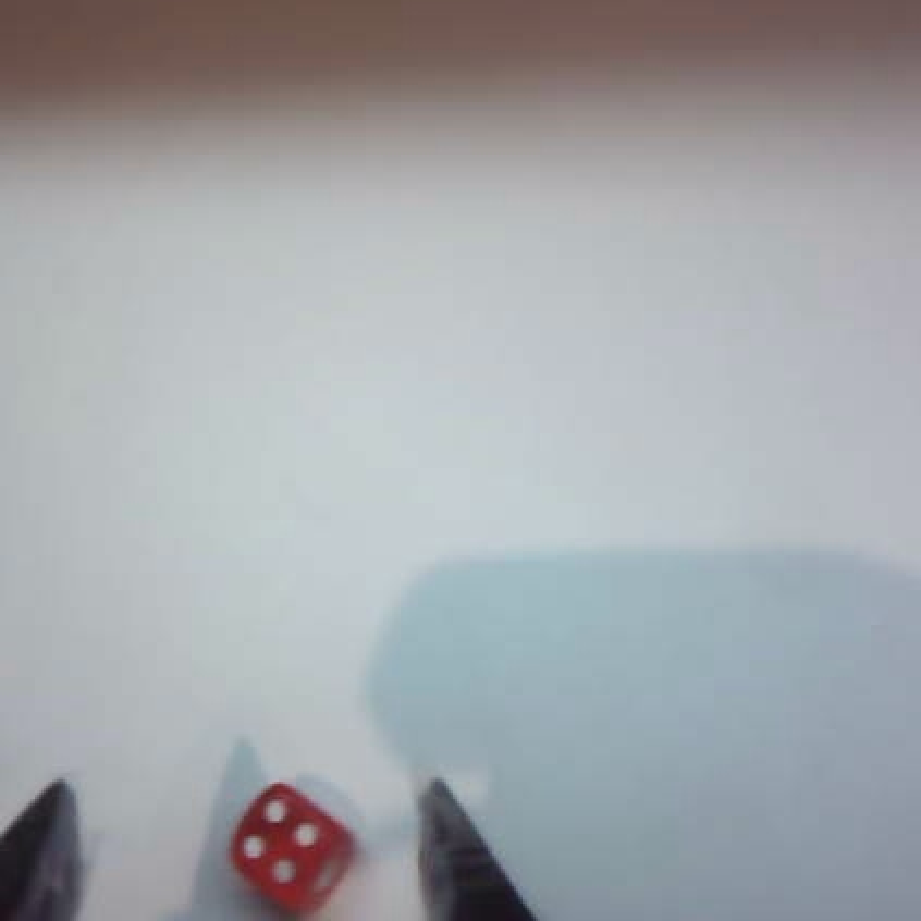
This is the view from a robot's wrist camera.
Measured from the fingertips in the gripper frame, the tiny translucent red die at 288,848 lies 0.1 in right, 1.3 in down and 0.6 in forward.
